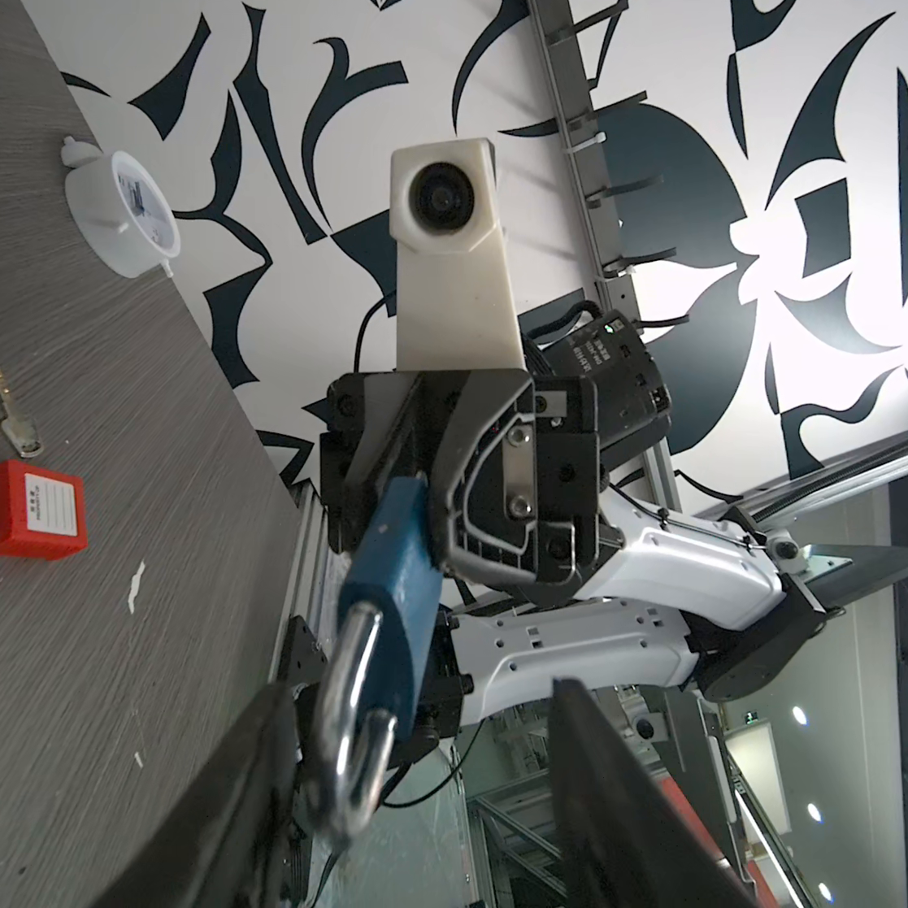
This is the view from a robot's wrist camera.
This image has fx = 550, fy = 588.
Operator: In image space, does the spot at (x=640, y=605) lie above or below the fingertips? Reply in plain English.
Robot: The spot at (x=640, y=605) appears above the fingertips in the picture.
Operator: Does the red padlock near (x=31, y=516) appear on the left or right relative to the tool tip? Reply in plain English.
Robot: The lateral correction needed for the red padlock near (x=31, y=516) is to the left.
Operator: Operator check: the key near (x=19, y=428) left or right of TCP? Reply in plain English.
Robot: To line up with the key near (x=19, y=428), the gripper must shift left.
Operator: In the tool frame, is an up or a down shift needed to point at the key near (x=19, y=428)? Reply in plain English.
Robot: In the gripper frame, the vertical direction toward the key near (x=19, y=428) is down.
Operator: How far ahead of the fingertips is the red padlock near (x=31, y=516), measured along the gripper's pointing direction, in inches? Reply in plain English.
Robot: Depth-wise, along the approach, the red padlock near (x=31, y=516) lies in front of the fingers by 5.9 in.
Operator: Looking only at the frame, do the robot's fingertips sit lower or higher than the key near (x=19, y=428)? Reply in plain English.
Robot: The robot's fingertips are lower in the frame.
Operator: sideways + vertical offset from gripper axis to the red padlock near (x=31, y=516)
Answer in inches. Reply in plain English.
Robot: To line the gripper up with the red padlock near (x=31, y=516) in its own frame, it should move 7.1 in left and 2.9 in down.
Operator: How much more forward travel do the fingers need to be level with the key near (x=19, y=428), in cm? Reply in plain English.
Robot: Moving straight along its axis, the tool tip reaches the level of the key near (x=19, y=428) after 19.9 cm.
